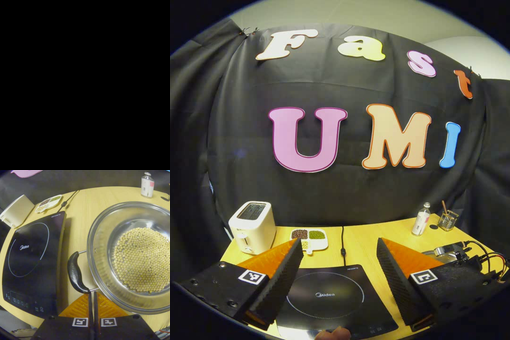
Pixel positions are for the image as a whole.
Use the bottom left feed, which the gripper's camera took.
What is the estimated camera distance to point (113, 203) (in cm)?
30.2

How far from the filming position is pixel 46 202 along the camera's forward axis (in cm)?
42.1

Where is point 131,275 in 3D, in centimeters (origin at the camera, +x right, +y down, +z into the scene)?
(10.7, 5.3, 18.2)

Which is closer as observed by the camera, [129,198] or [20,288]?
[20,288]

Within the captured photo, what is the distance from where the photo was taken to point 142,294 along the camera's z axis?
0.506 ft

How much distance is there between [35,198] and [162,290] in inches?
32.56

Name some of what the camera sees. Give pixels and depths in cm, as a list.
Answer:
- desk (80, 210): 32.9 cm
- pot (144, 256): 19.0 cm

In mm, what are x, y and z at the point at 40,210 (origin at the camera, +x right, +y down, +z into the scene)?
(-252, -281, 394)

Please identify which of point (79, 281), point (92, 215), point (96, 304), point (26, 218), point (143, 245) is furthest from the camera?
point (26, 218)

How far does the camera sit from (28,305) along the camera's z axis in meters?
0.161

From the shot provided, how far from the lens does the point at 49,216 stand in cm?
26.3

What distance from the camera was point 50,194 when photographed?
1.436 feet

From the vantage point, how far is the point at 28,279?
0.189m

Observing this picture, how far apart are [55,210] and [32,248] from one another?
0.876ft

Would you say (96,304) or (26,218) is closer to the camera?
(96,304)

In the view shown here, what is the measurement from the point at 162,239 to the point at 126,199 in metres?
0.262

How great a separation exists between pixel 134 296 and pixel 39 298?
21.5 centimetres

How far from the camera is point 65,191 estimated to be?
0.436m
